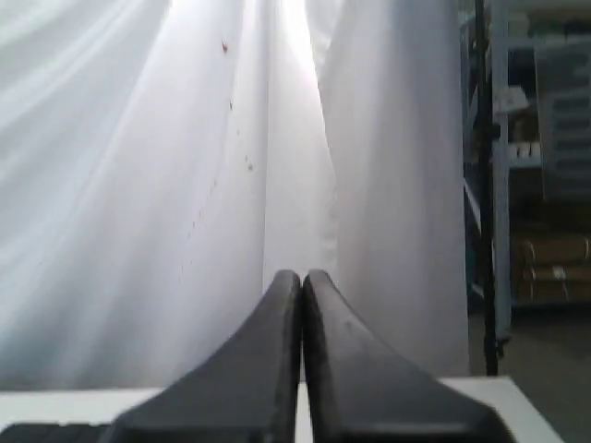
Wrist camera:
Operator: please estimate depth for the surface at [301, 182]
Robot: 862 mm.
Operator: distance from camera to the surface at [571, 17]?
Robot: 2988 mm.
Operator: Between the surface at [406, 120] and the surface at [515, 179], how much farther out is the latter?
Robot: 1977 mm.
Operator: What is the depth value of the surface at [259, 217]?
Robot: 892 mm.
